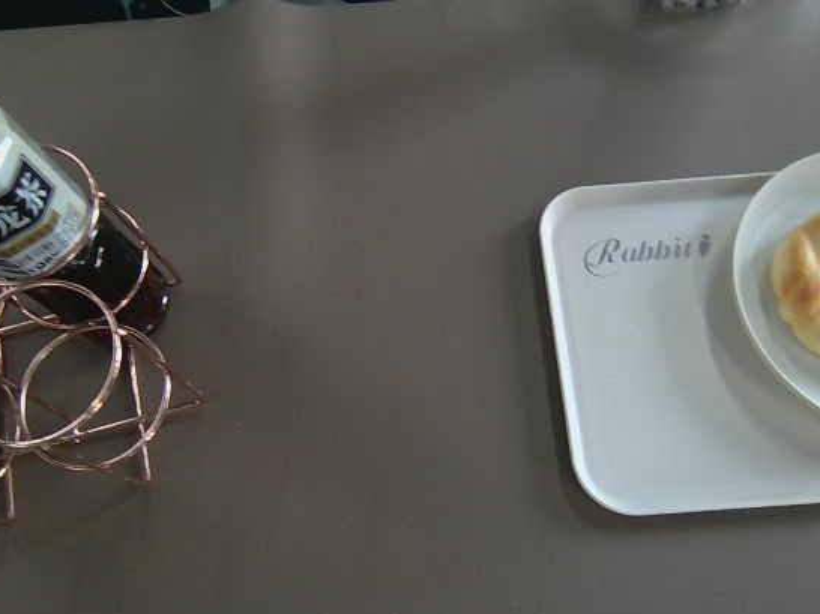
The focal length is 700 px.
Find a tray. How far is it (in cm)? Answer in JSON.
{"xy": [685, 427], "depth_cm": 43.2}
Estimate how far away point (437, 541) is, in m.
0.417
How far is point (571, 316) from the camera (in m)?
0.460
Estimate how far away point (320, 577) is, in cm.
41.3
